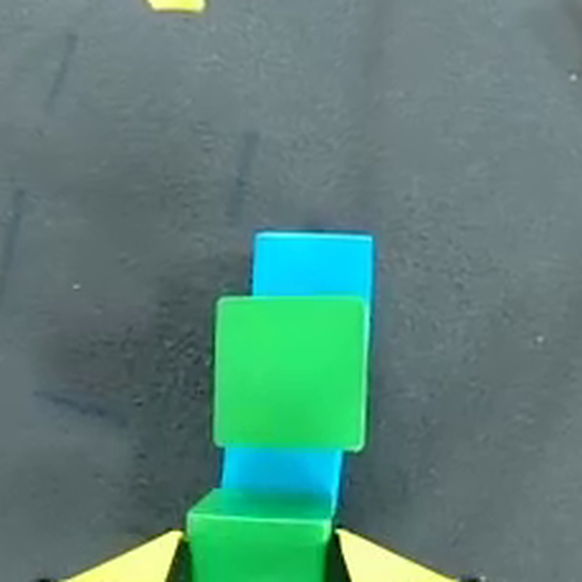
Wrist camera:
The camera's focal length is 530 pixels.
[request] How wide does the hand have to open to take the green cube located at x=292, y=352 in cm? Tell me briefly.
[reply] Somewhere near 3.0cm.
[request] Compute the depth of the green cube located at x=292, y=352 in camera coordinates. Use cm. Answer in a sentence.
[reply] I'd estimate 10.7cm.
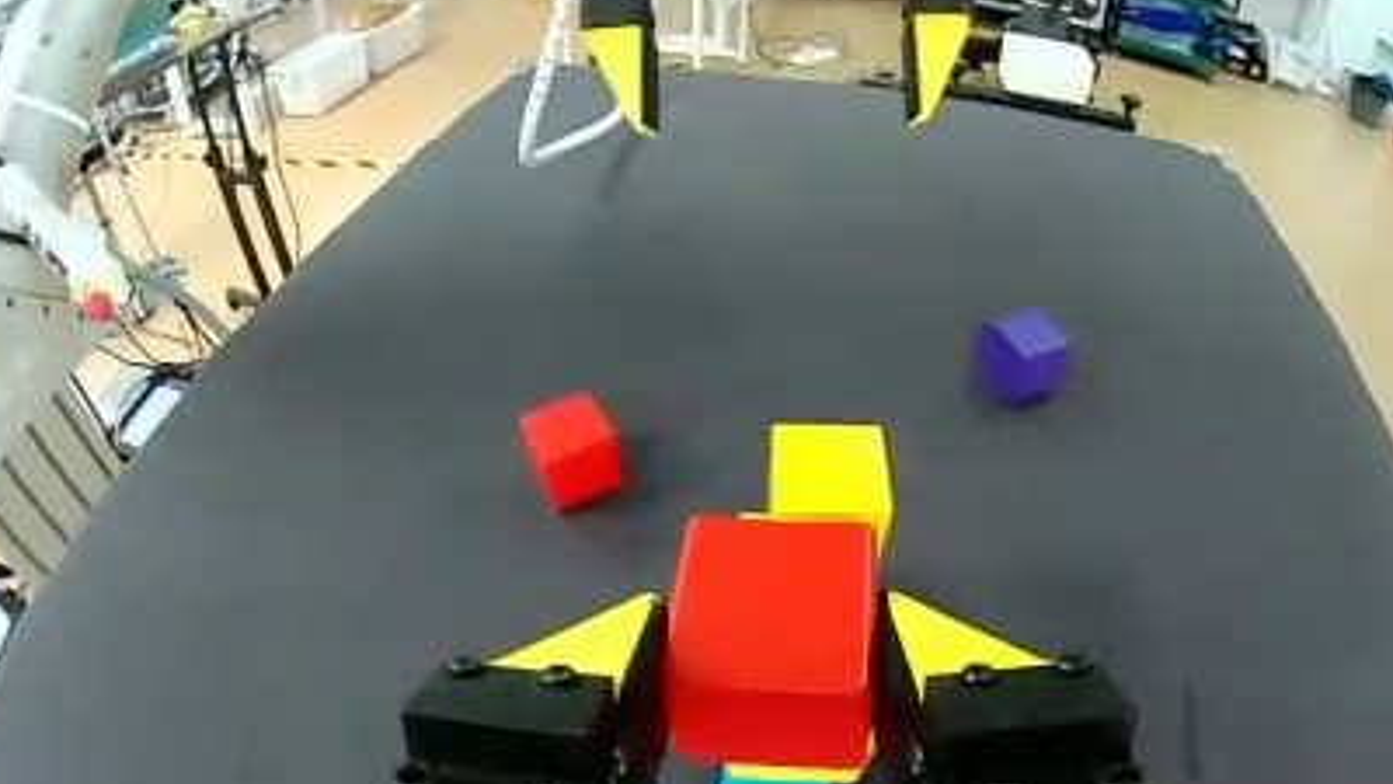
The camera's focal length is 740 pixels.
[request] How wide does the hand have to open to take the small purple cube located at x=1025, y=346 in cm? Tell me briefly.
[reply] Somewhere near 4.2cm.
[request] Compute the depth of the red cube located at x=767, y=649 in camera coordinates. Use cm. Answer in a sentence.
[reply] I'd estimate 9.2cm.
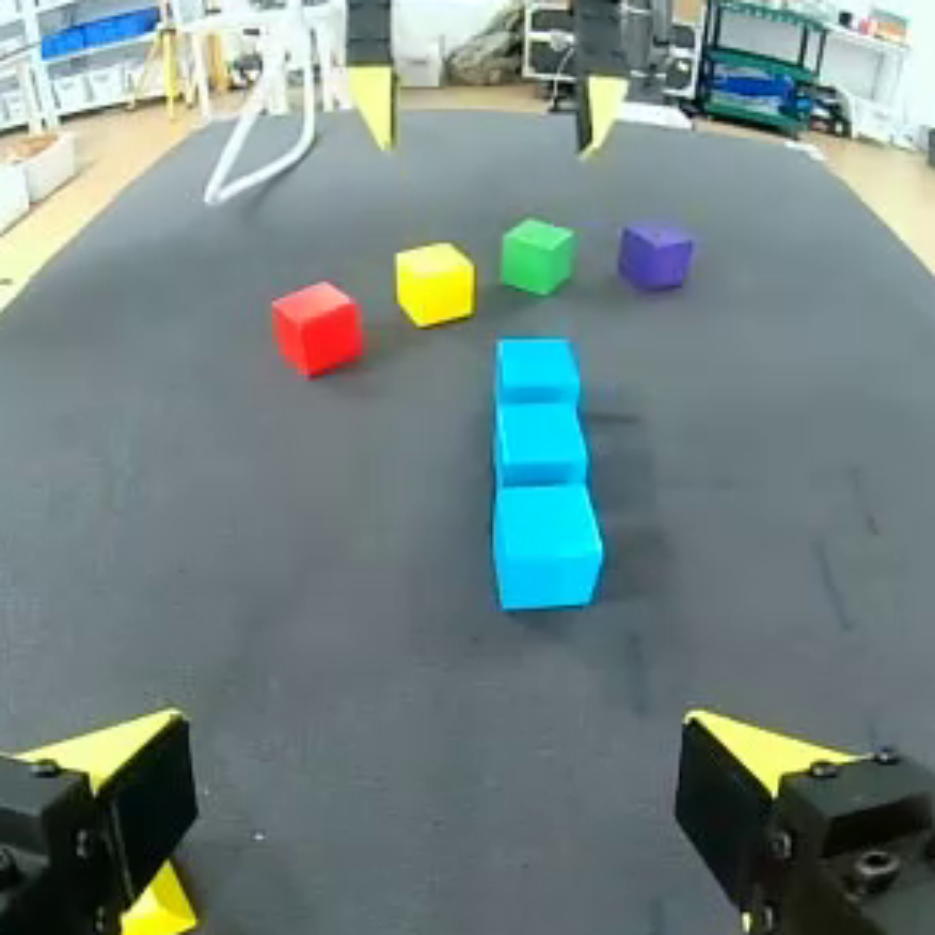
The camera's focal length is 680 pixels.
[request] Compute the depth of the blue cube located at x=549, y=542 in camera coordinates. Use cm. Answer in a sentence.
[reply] I'd estimate 20.7cm.
